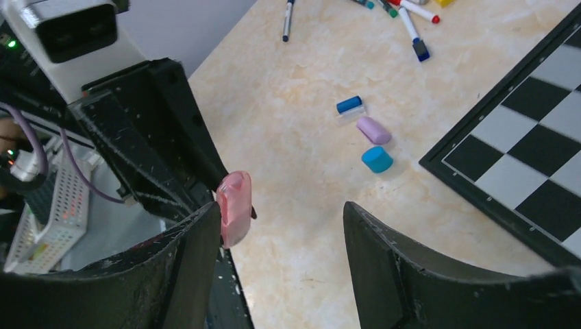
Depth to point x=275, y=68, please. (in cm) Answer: 54.6
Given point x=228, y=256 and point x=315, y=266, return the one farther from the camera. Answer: point x=228, y=256
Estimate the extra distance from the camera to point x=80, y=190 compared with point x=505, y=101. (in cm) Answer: 53.7
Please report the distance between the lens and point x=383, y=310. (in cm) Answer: 8.9
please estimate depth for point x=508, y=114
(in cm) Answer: 26.4
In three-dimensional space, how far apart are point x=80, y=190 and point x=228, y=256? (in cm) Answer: 62.1
